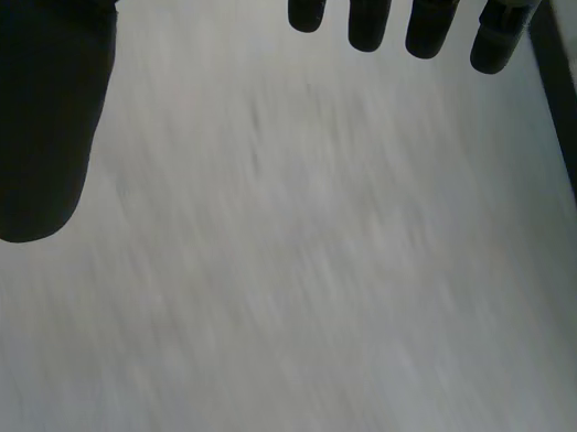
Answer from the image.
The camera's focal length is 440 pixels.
[INFO] distance camera to pixel <364, 325> (cm): 80.9
[INFO] distance camera to pixel <289, 57> (cm): 74.7
[INFO] distance camera to pixel <384, 378> (cm): 82.7
[INFO] distance camera to pixel <142, 62> (cm): 60.8
[INFO] distance camera to pixel <498, 289> (cm): 103.3
[INFO] distance camera to pixel <538, 302> (cm): 113.1
